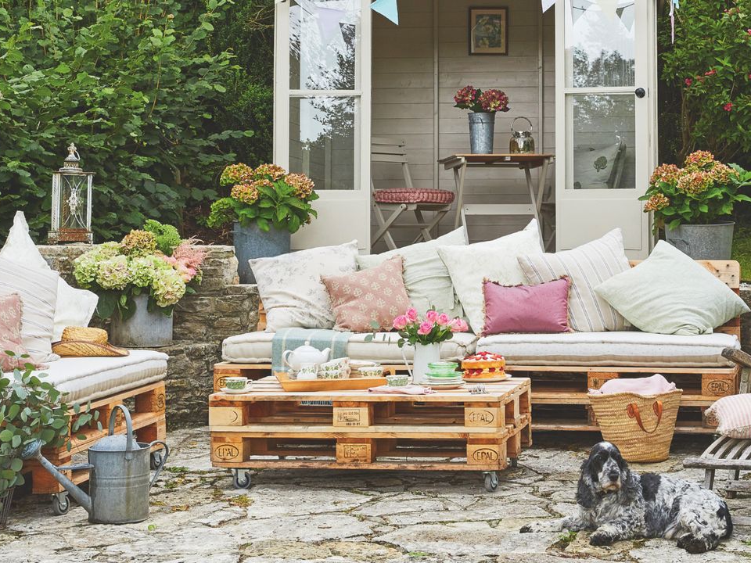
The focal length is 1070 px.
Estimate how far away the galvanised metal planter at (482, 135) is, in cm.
798.0
